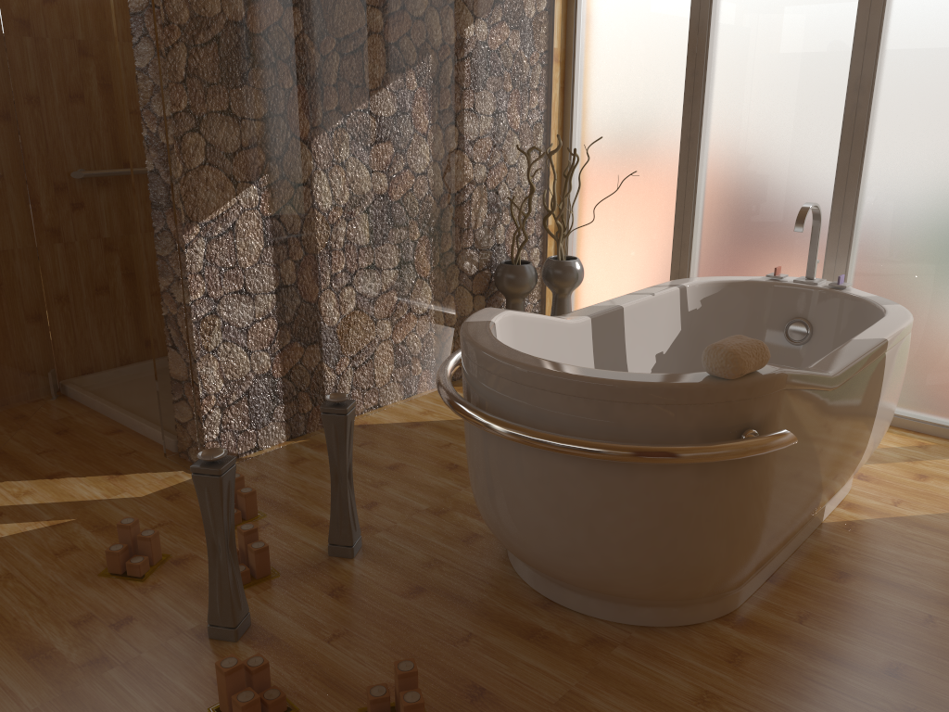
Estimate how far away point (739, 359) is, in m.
1.736
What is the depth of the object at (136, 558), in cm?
229.4
